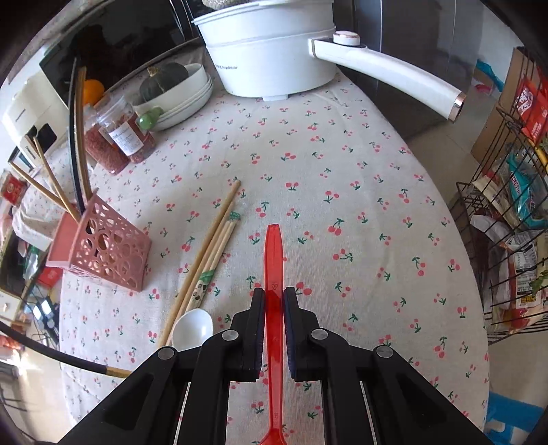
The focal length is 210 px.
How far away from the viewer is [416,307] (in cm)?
14.2

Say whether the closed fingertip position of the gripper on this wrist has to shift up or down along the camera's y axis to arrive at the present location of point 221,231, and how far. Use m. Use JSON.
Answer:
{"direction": "up", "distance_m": 0.045}

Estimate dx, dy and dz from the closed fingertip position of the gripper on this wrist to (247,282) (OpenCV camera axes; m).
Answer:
(-0.026, 0.000, 0.052)

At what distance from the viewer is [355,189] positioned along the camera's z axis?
0.661 ft

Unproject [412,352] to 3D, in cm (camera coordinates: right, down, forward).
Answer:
(11.2, 9.1, 12.7)

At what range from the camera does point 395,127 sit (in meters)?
0.493

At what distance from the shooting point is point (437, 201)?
177mm

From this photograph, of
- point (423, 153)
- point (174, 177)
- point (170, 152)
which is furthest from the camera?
point (423, 153)

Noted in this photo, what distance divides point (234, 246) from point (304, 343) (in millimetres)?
137

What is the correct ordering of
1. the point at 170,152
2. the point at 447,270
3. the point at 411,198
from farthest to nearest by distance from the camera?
the point at 170,152
the point at 411,198
the point at 447,270

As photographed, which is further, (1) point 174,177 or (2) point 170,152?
(2) point 170,152

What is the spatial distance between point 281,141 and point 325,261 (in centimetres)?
16.5

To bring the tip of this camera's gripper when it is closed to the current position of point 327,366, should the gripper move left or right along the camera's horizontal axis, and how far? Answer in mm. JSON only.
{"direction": "right", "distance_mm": 17}

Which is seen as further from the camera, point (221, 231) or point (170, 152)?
point (170, 152)

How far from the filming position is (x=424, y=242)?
163mm

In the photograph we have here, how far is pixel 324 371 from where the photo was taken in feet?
0.211

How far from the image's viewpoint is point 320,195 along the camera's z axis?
0.205 meters

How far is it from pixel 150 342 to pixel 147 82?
40.6 centimetres

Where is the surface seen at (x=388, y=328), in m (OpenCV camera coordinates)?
(0.091, 0.071, 0.142)

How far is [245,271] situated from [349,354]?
0.132 meters

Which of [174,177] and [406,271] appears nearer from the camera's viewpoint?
[406,271]

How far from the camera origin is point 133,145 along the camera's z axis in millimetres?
257

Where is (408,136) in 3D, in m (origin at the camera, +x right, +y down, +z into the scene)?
(0.467, -0.367, 0.566)

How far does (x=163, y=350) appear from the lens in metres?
0.065

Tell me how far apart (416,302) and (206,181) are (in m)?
0.256

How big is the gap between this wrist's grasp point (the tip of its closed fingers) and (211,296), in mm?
80

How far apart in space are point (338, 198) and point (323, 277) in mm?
82
